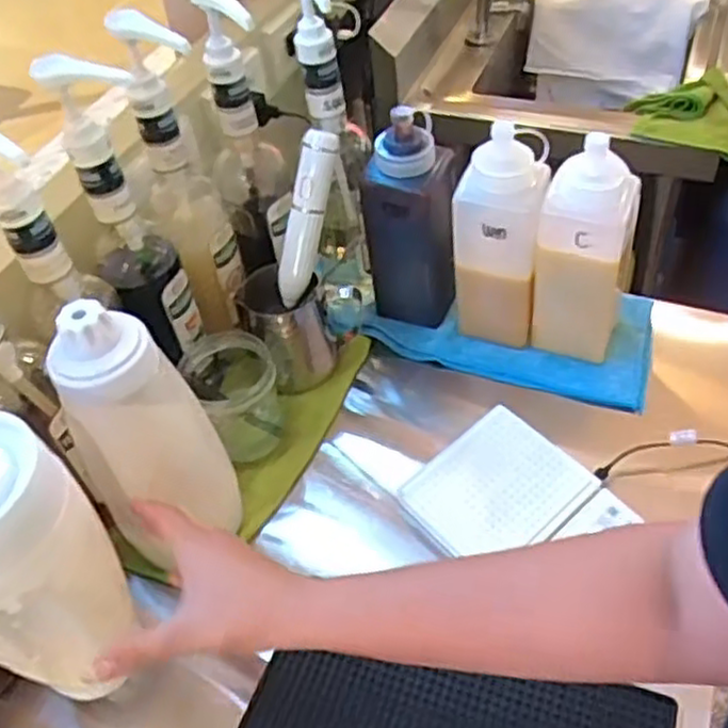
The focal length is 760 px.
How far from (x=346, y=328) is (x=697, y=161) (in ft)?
1.79

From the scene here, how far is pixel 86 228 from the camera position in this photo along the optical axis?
2.103 ft

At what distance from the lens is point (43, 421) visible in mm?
612

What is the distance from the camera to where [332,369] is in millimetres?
804

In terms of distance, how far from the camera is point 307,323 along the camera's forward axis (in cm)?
77.7

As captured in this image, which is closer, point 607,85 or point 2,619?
point 2,619

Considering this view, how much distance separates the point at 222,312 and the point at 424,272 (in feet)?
0.69

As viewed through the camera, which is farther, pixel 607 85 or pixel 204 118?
pixel 607 85

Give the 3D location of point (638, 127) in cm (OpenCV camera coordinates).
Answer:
(38.6, -33.2, 103.3)

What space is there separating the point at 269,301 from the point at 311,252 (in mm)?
79

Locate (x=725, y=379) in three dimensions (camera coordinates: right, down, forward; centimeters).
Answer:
(91.6, 4.0, 189.6)

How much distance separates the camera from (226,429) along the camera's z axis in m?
0.72

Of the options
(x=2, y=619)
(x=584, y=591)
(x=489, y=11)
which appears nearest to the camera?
(x=584, y=591)

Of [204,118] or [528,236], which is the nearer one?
[528,236]

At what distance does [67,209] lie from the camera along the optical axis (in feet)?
2.05

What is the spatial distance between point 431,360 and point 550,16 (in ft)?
3.13

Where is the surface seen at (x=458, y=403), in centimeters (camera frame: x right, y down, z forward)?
(11.3, 4.6, 90.8)

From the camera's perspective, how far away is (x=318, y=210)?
2.313 feet

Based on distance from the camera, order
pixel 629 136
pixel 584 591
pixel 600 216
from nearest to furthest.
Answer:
pixel 584 591
pixel 600 216
pixel 629 136

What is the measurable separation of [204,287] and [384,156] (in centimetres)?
22.1

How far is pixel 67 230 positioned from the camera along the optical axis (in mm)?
640

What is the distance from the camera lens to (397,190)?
0.70 metres

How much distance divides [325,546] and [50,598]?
0.65 meters
